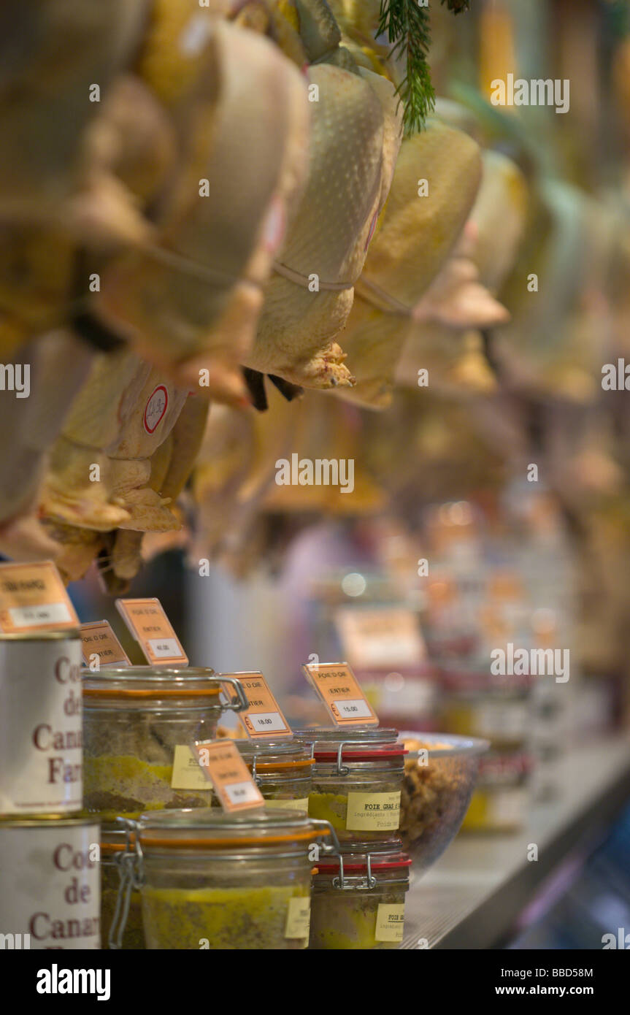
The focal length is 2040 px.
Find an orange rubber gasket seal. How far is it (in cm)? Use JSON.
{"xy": [227, 840], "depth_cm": 115.0}
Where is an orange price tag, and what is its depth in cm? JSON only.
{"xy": [341, 694], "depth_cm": 140.9}
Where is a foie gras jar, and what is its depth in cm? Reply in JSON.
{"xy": [224, 877], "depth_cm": 115.0}
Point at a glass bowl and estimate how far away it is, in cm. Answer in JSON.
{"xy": [436, 791], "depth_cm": 151.8}
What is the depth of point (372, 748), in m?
1.357
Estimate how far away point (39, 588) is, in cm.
110.1
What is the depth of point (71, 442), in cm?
116.8
